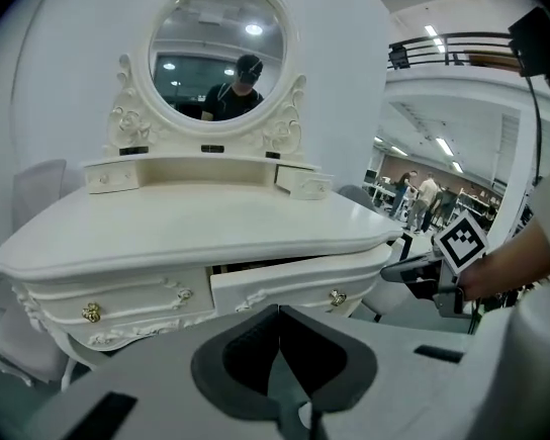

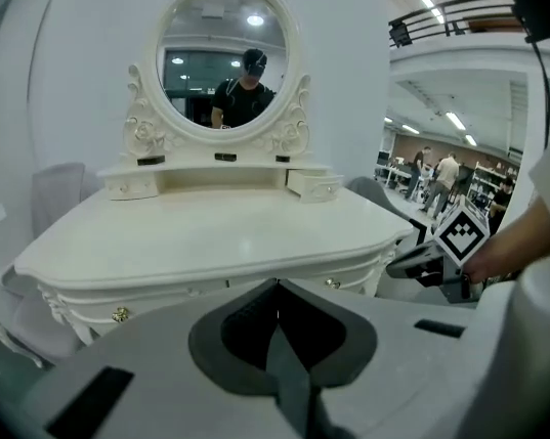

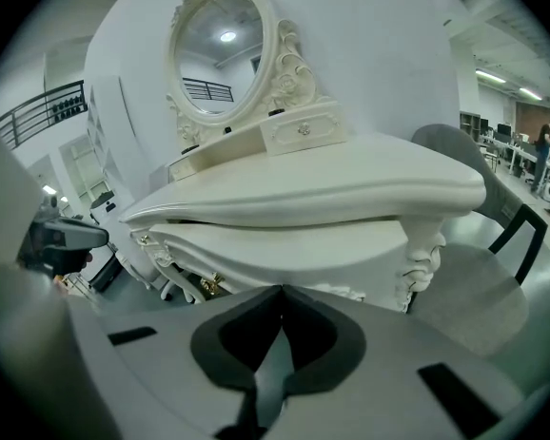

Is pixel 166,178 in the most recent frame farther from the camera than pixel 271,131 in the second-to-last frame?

yep

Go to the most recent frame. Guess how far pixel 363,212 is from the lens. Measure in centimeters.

around 10.1 cm

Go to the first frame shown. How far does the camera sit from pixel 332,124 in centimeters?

around 59.7 cm

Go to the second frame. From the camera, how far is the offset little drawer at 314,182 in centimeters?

around 40.2 cm

